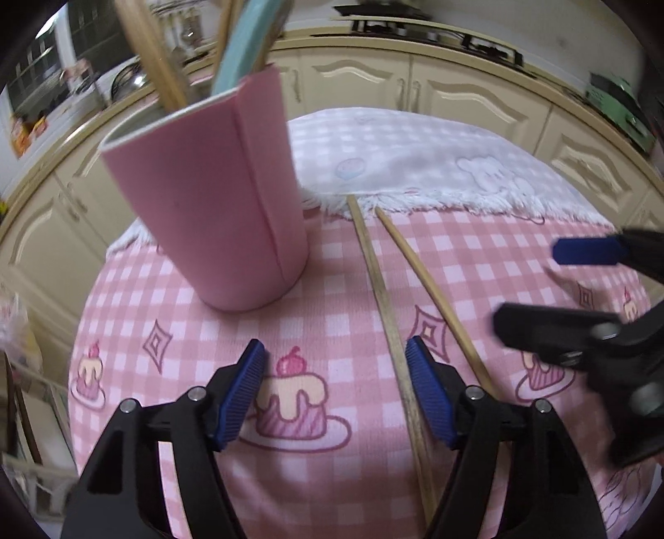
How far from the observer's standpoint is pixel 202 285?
118 millimetres

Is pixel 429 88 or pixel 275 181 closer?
pixel 275 181

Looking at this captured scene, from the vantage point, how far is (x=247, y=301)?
0.430ft

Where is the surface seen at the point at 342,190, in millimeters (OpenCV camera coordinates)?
(6, -66, 185)

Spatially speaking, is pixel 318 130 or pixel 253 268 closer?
pixel 253 268

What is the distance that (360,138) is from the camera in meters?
0.23

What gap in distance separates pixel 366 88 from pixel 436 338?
824mm

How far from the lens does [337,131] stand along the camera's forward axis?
246 mm

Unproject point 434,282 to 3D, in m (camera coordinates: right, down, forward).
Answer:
(0.056, 0.003, 0.137)

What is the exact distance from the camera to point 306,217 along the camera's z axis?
174mm

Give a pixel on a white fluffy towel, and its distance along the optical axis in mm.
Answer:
[436, 166], 203 mm

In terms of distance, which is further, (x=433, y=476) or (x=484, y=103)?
(x=484, y=103)

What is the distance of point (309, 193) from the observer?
175 millimetres

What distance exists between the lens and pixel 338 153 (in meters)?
0.22

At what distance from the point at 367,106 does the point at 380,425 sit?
0.88 metres

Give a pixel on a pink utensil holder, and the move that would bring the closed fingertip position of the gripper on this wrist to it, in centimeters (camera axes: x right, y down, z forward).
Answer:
[216,199], offset (-4.0, -6.2, -5.2)

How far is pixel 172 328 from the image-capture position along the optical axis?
132 millimetres

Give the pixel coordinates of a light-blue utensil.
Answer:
(245, 46)

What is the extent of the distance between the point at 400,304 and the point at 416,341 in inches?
1.09

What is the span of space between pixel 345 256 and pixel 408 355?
0.07 meters
